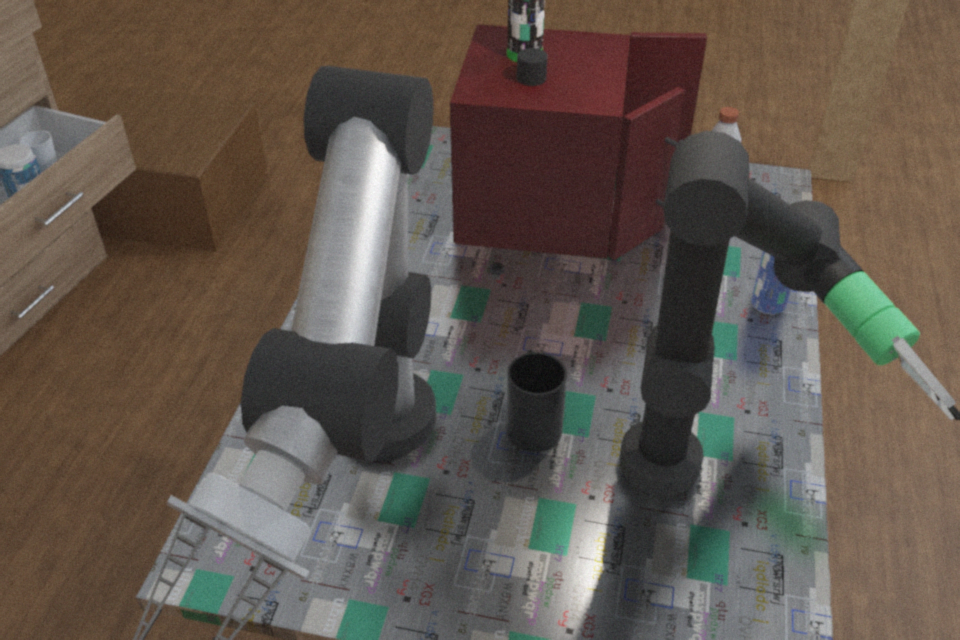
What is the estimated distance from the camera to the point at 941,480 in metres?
2.031

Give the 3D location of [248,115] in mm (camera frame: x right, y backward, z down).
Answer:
(-626, -2656, -553)

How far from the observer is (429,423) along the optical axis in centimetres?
127.8

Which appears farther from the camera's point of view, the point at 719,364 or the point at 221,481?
the point at 719,364

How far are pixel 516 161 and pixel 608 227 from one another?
18.1 cm

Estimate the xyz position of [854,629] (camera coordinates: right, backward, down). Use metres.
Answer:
(0.680, -1.784, 0.562)

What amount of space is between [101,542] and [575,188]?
117.5 cm

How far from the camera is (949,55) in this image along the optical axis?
336.6 centimetres

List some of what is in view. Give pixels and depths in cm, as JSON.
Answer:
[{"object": "cylinder", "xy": [532, 66], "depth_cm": 143.1}]

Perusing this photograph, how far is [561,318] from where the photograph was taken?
1.464m

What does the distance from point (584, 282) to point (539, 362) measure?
0.296 metres

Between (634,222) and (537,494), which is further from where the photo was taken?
(634,222)

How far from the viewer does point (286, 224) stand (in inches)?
105.29

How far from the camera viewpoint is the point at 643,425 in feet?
3.950

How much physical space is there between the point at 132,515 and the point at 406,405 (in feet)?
3.185

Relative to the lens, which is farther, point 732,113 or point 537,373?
point 732,113

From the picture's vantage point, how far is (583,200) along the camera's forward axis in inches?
58.95

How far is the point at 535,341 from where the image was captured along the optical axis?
1.428m
